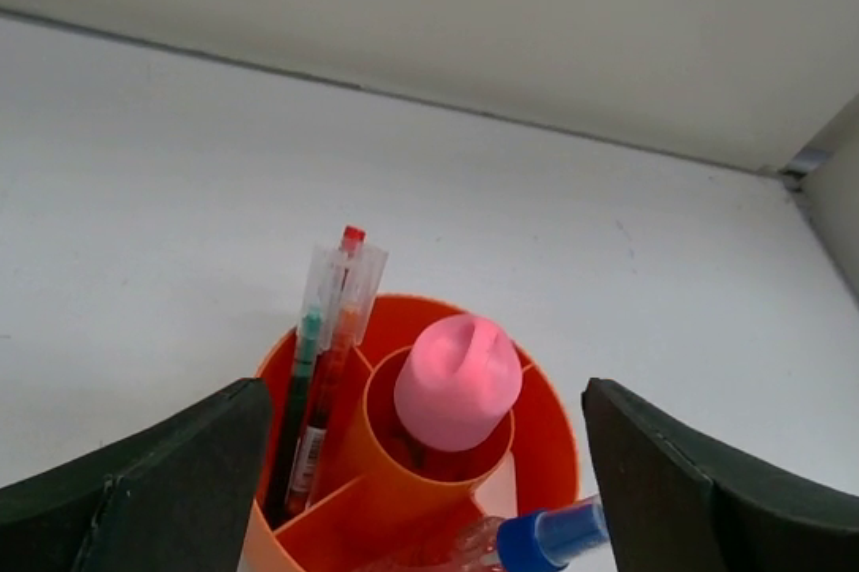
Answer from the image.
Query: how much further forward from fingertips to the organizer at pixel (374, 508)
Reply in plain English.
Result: About 1.6 centimetres.
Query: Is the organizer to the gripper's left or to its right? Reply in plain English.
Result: I'd say left.
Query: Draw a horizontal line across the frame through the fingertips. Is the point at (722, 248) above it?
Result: Yes.
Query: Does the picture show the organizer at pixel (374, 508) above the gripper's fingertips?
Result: No.
